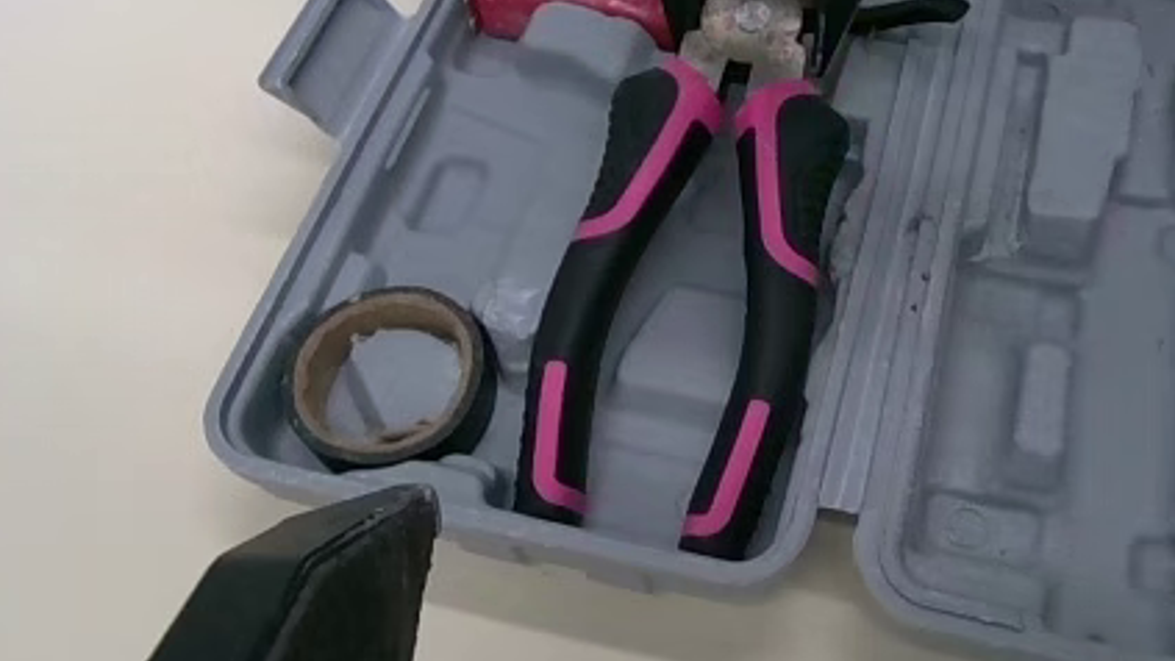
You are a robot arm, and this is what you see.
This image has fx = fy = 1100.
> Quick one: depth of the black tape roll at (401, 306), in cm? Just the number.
22.8
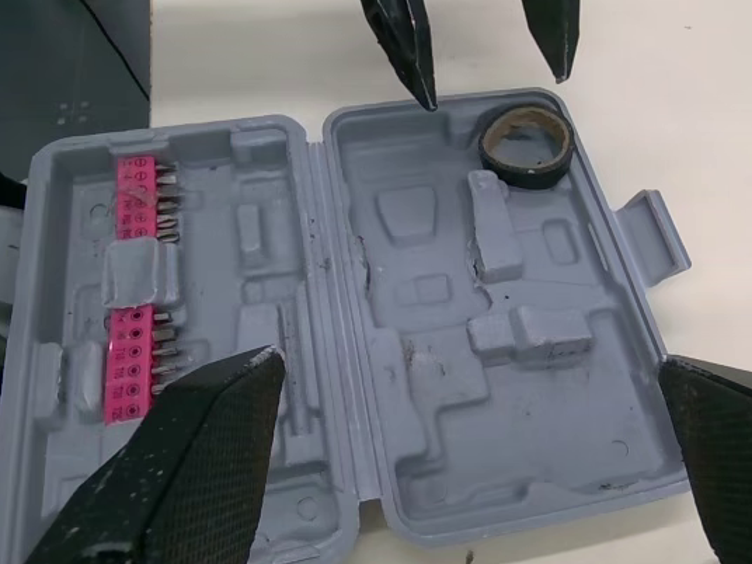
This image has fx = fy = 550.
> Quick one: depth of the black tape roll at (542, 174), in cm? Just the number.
25.2
